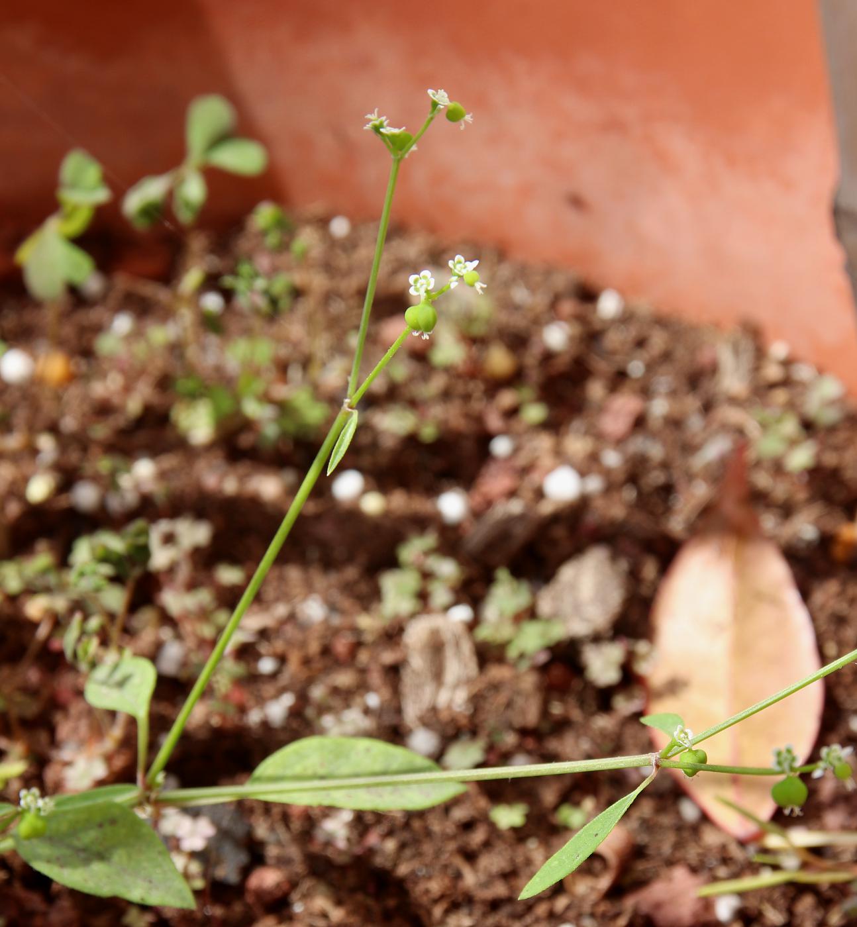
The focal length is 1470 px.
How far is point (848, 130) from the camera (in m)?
0.190
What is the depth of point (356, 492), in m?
0.219
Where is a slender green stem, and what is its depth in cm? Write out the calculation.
Location: (249, 596)
Opposite edges: (148, 782), (346, 412)
Size in pixels = sqrt((346 - 148)^2 + (782 - 412)^2) = 420 px
Real size ≈ 4.5 cm
Depth = focal length * real size / size in pixels = 1470 * 4.5 / 420 = 15.8 cm
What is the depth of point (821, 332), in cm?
23.0
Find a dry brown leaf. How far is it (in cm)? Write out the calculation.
Location: (734, 664)
Opposite edges: (724, 530), (746, 839)
Size in pixels = sqrt((746 - 724)^2 + (839 - 530)^2) = 310 px
Real size ≈ 4.2 cm
Depth = focal length * real size / size in pixels = 1470 * 4.2 / 310 = 19.9 cm
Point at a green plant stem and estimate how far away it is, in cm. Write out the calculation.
Location: (444, 777)
Opposite edges: (160, 795), (777, 772)
Size in pixels = sqrt((777 - 160)^2 + (795 - 772)^2) = 617 px
Real size ≈ 6.5 cm
Depth = focal length * real size / size in pixels = 1470 * 6.5 / 617 = 15.5 cm
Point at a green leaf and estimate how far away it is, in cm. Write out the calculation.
Location: (350, 767)
Opposite edges: (259, 765), (463, 787)
Size in pixels = sqrt((463 - 259)^2 + (787 - 765)^2) = 205 px
Real size ≈ 2.3 cm
Depth = focal length * real size / size in pixels = 1470 * 2.3 / 205 = 16.5 cm
